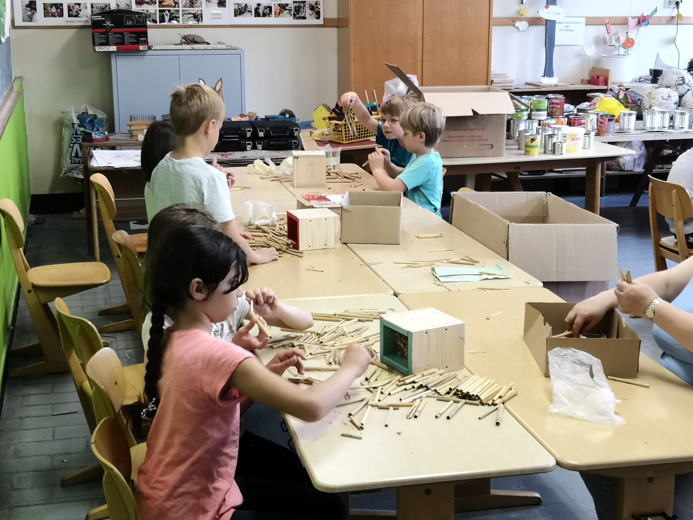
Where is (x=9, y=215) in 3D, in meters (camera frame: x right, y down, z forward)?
(-1.40, -0.18, 3.04)

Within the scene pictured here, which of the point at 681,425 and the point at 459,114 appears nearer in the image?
the point at 681,425

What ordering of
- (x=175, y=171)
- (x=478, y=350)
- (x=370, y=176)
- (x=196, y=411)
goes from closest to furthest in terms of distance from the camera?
(x=196, y=411), (x=478, y=350), (x=175, y=171), (x=370, y=176)

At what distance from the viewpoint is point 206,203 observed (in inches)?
107

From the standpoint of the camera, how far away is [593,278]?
8.95ft

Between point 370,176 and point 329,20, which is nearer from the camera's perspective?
point 370,176

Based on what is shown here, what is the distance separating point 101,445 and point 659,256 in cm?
362

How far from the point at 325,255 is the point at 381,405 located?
1.26m

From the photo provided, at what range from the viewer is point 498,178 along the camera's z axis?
695 centimetres

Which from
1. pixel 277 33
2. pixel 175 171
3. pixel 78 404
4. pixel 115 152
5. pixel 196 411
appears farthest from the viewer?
pixel 277 33

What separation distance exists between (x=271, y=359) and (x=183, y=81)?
5.02 meters

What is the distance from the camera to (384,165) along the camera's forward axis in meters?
4.11

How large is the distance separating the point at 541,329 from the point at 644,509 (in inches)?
18.7

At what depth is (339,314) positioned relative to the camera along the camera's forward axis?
7.16ft

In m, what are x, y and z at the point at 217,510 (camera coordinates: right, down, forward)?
(-0.28, 0.54, 1.59)

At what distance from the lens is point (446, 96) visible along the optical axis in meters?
4.66

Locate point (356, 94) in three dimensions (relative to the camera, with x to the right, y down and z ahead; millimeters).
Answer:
(65, -1108, 4902)

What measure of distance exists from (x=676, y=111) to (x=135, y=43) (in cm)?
452

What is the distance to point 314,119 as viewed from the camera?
5.82m

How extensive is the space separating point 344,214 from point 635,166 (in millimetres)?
4949

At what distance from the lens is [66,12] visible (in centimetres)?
636

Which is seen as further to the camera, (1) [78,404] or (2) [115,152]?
(2) [115,152]

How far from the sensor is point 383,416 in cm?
162
